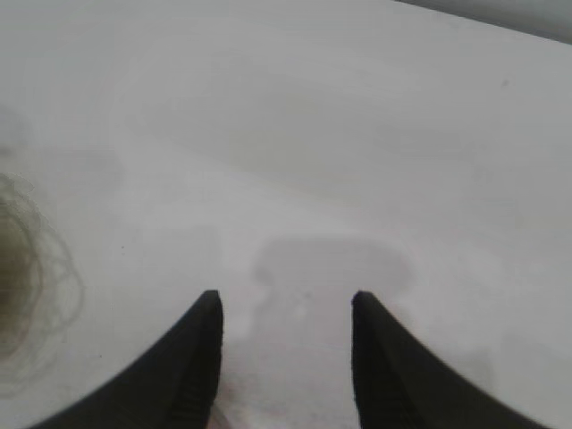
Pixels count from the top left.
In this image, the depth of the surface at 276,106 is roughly 11 in.
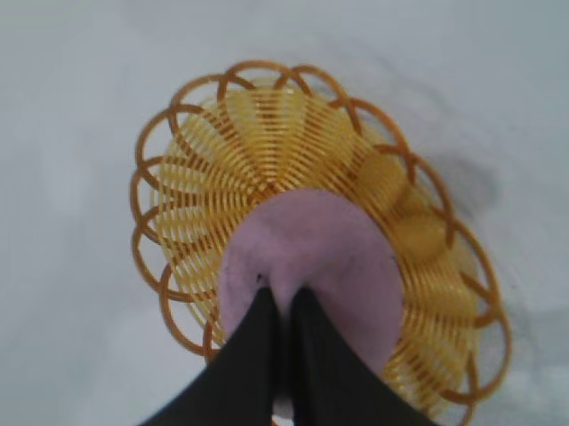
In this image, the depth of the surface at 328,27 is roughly 8 in.
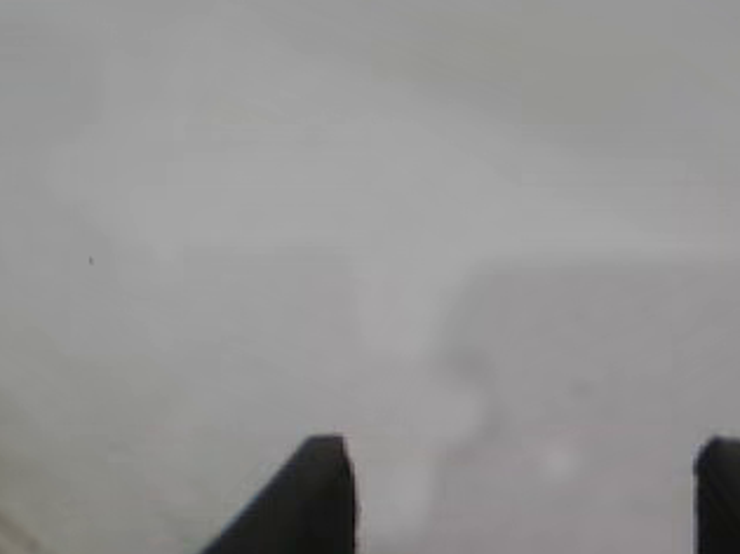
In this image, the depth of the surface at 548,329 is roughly 9 in.
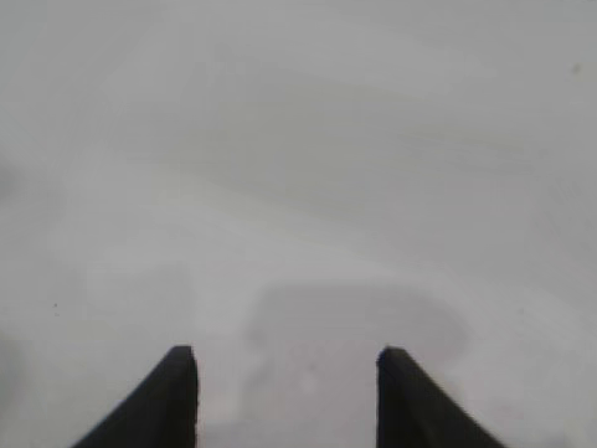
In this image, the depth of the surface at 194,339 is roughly 10 in.
